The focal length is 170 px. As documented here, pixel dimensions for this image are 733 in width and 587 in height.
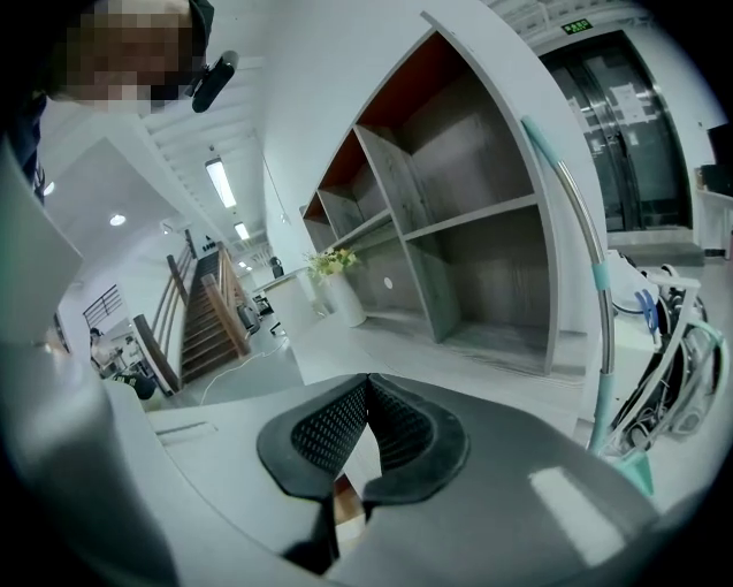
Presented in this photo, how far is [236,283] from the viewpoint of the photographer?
3.530 meters

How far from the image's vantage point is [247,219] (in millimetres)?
3507

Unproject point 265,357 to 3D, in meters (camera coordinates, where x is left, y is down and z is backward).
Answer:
(1.339, 0.851, -2.044)

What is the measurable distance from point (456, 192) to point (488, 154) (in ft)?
0.341

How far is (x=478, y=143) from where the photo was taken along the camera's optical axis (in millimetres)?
225

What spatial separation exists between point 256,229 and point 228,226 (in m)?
0.825

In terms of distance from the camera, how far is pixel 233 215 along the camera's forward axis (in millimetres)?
3012

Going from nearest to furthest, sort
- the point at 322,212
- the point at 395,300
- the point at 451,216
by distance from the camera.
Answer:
the point at 451,216, the point at 395,300, the point at 322,212

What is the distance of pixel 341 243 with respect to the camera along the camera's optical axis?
2.000 ft

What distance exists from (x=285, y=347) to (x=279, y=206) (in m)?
1.745

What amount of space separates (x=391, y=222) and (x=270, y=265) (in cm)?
263.5

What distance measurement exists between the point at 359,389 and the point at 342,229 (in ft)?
1.915

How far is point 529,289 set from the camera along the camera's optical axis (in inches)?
10.89

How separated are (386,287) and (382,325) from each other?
0.175m

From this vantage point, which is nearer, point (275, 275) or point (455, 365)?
point (455, 365)

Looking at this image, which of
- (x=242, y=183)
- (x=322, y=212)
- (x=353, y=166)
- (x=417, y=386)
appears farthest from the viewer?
(x=242, y=183)

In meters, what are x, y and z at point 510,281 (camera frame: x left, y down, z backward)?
(-0.309, -0.024, -0.309)

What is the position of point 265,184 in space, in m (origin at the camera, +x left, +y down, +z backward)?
(1.378, -1.467, -1.921)

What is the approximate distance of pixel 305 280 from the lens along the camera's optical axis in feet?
4.894

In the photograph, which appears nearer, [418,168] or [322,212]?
[418,168]

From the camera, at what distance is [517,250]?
0.891ft

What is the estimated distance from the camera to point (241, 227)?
3332 millimetres

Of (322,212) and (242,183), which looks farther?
(242,183)
